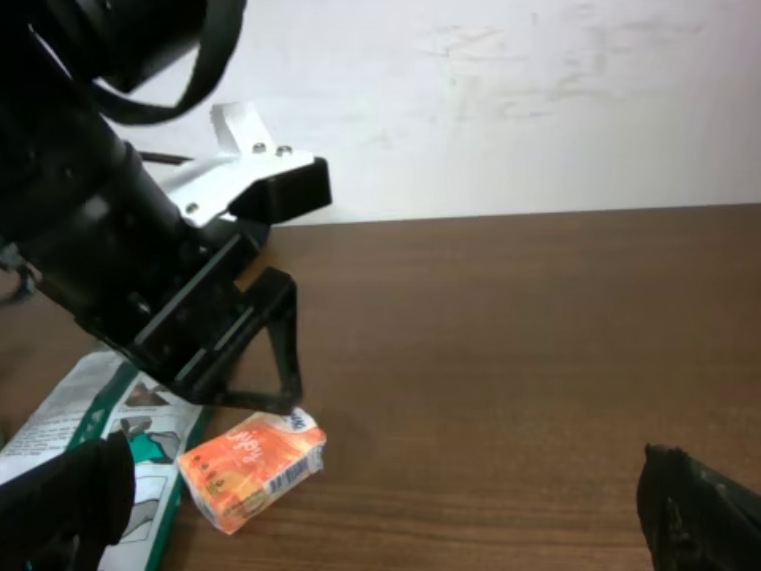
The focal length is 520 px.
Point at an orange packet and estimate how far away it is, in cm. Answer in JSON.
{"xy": [252, 462], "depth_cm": 28.6}
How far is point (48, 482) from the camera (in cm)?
7.6
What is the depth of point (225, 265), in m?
0.206
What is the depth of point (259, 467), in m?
0.284
